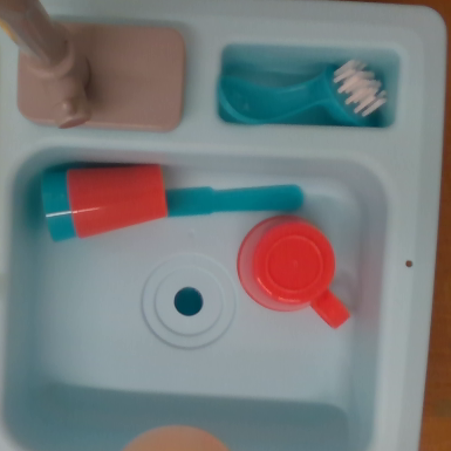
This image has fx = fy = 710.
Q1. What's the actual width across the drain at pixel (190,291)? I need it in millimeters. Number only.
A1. 57

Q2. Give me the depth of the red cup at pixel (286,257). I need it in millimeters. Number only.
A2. 396

